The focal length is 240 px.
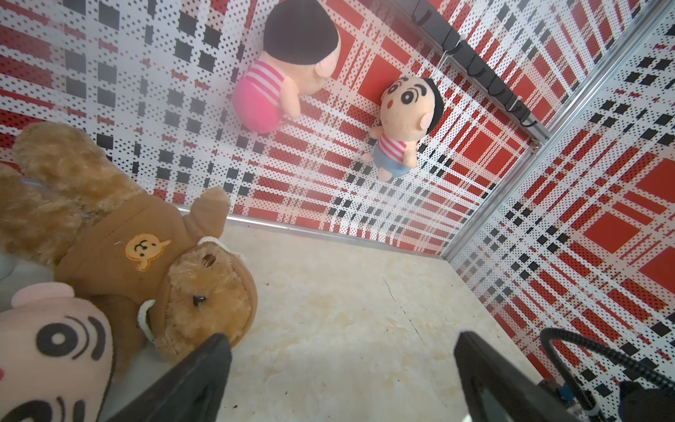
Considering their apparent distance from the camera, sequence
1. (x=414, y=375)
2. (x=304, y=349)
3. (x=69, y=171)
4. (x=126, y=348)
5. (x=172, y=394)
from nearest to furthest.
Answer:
(x=172, y=394)
(x=126, y=348)
(x=69, y=171)
(x=304, y=349)
(x=414, y=375)

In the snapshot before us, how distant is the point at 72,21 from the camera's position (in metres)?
0.302

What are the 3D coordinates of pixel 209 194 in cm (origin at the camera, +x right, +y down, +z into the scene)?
(-17.1, -2.1, 32.5)

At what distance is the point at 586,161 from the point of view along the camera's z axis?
642 millimetres

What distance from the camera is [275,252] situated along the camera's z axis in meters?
0.478

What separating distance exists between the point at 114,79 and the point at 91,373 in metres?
0.363

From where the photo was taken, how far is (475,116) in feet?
1.958

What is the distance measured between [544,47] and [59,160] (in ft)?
2.894

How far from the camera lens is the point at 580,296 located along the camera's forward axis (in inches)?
23.74

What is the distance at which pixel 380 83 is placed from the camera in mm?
475

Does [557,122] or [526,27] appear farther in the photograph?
[557,122]

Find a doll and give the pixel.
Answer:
[44, 352]

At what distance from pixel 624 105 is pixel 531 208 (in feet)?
1.027

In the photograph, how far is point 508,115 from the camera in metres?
0.607

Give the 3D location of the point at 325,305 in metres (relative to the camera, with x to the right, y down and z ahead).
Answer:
(-0.020, 0.159, 0.432)

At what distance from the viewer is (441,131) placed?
1.946 feet

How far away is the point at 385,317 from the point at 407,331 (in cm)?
5.1

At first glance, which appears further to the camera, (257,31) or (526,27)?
(526,27)
